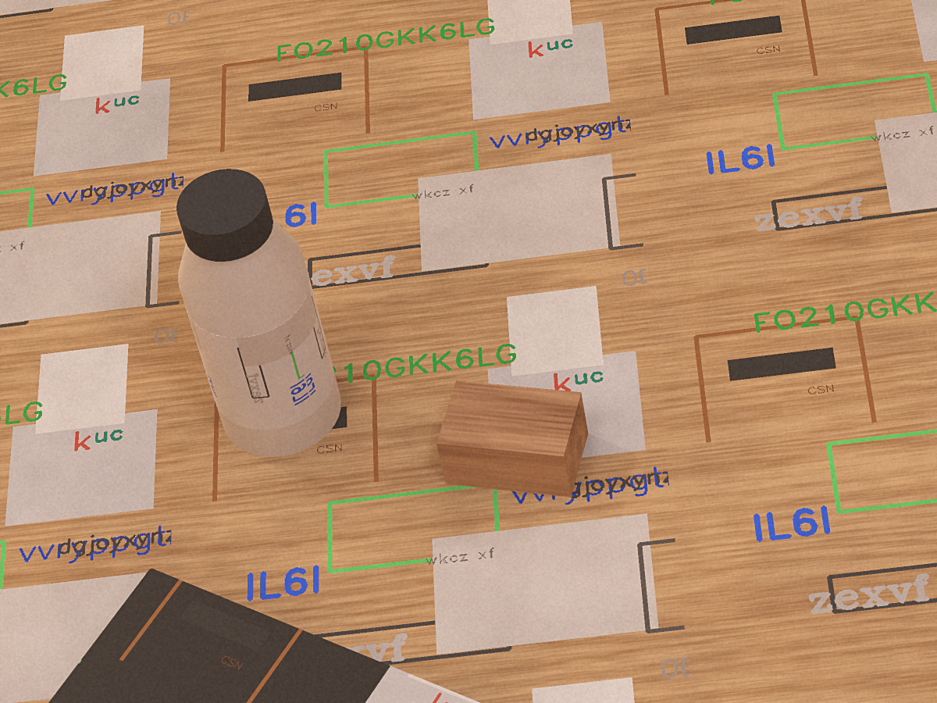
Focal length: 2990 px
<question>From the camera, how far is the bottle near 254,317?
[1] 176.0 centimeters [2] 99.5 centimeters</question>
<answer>2</answer>
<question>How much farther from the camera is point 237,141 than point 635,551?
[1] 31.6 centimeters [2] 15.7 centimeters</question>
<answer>2</answer>
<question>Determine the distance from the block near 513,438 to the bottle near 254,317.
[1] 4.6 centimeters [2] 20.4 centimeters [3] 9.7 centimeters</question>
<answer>3</answer>
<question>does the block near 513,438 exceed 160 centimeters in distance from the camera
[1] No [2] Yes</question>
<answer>1</answer>
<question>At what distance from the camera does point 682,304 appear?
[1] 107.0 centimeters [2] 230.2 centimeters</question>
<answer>1</answer>
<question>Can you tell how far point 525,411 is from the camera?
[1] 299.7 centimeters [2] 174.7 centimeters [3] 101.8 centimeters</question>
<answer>3</answer>
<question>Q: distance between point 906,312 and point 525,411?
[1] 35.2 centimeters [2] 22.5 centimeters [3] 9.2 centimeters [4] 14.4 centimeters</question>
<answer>4</answer>
